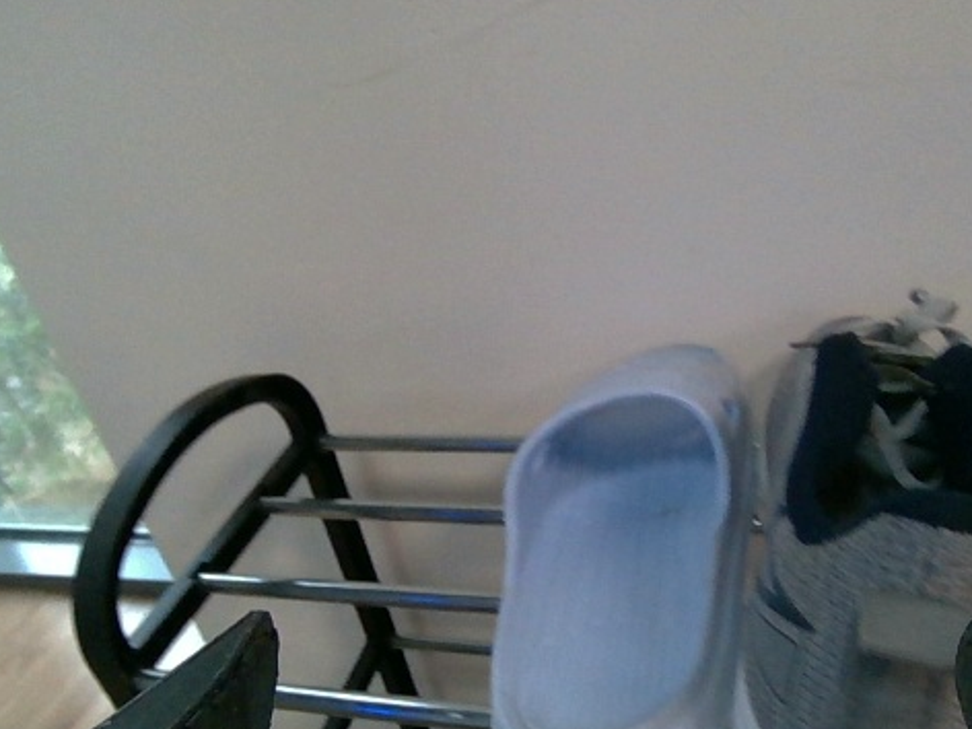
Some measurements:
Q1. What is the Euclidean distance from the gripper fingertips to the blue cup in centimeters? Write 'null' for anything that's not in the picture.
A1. null

